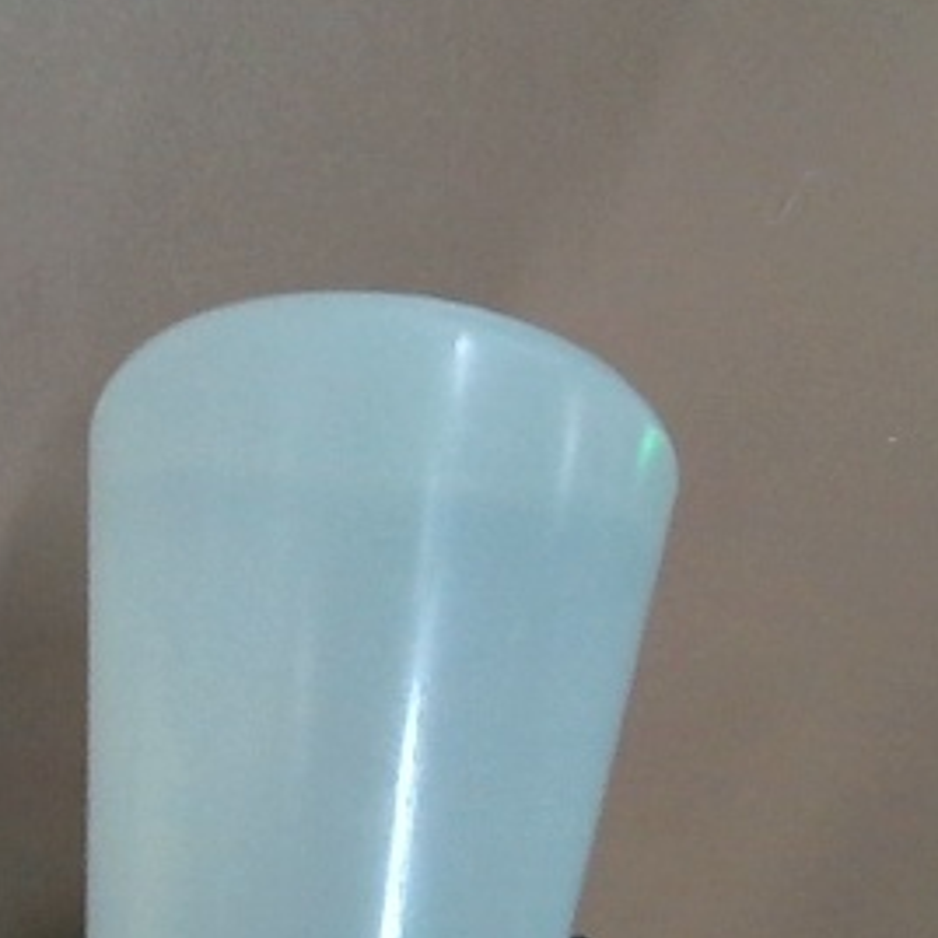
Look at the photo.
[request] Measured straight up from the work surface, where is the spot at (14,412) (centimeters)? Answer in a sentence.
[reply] It's 0.0 centimeters up.
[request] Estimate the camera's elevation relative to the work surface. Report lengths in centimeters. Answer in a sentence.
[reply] It's 23.6 centimeters up.
